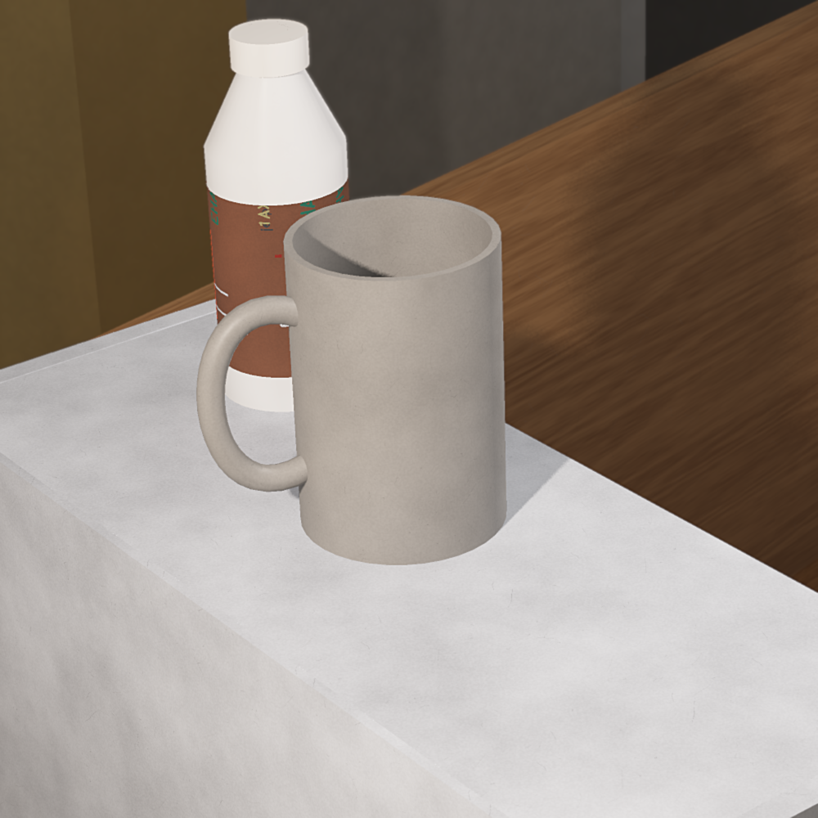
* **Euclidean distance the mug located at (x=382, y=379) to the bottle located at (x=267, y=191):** 0.13 meters
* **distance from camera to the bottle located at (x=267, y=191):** 0.99 meters
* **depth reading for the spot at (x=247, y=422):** 1.02 meters
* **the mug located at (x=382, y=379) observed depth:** 0.89 meters
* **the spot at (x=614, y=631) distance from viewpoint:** 0.88 meters
